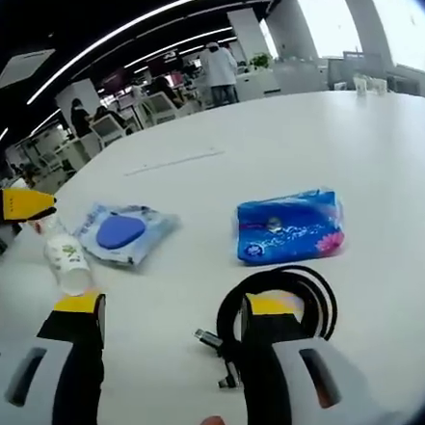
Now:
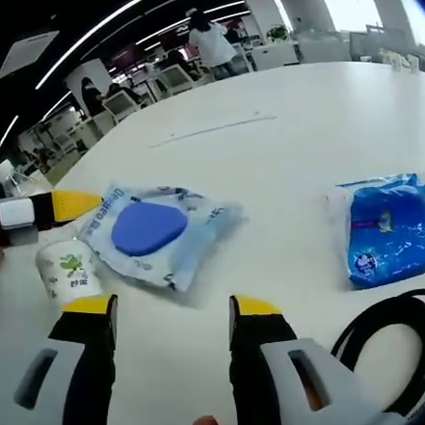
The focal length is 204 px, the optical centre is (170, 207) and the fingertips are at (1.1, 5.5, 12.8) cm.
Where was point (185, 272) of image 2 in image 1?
[139, 254]
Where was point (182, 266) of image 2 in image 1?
[139, 251]
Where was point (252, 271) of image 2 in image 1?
[179, 255]
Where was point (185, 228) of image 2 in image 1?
[144, 232]
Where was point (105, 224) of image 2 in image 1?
[92, 230]
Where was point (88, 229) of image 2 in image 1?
[78, 234]
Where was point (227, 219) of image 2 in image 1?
[168, 225]
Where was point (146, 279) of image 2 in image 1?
[116, 259]
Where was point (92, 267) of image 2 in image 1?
[82, 254]
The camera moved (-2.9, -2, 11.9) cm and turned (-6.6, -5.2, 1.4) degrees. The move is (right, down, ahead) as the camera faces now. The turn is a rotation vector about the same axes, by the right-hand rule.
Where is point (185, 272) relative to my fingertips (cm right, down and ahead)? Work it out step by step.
Match in image 1: (139, 254)
Lens distortion: small
Without the rotation = (139, 254) rotated by (6.6, 5.2, -1.4) degrees = (159, 230)
Shift in y = 230 - 272 = -42 px
Pixels from centre = 230 - 207 = 23 px
Depth = (focal length * move down - pixels from centre * move ahead) / shift = (204 * (-2) - 23 * 11.9) / (-42) = (-408 - 273.7) / (-42) = -681.7 / (-42) = 16.2 cm
Right of the camera: about 1.2 cm
Down from the camera: about 5.4 cm
From the fingertips = (right, down, depth) - fingertips = (1.2, 5.4, 16.2) - (1.1, 5.5, 12.8) = (0.1, -0.1, 3.4) cm
If I closed now, would that point be between the fingertips? no
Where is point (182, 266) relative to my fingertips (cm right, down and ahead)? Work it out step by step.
Match in image 1: (139, 251)
Lens distortion: small
Without the rotation = (139, 251) rotated by (6.6, 5.2, -1.4) degrees = (159, 227)
Shift in y = 227 - 266 = -39 px
Pixels from centre = 227 - 207 = 20 px
Depth = (focal length * move down - pixels from centre * move ahead) / shift = (204 * (-2) - 20 * 11.9) / (-39) = (-408 - 238) / (-39) = -646 / (-39) = 16.6 cm
Right of the camera: about 1.0 cm
Down from the camera: about 5.0 cm
From the fingertips = (right, down, depth) - fingertips = (1.0, 5.0, 16.6) - (1.1, 5.5, 12.8) = (-0.1, -0.5, 3.8) cm
If I closed now, would that point be between the fingertips? no
